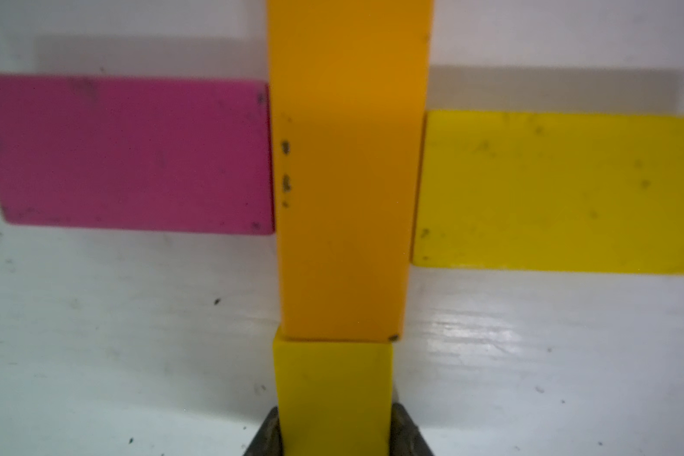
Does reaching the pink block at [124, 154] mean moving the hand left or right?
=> left
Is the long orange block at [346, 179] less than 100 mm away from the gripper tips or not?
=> yes
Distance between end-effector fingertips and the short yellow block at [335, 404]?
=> 2.3 cm
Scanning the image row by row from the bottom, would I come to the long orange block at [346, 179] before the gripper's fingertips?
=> no
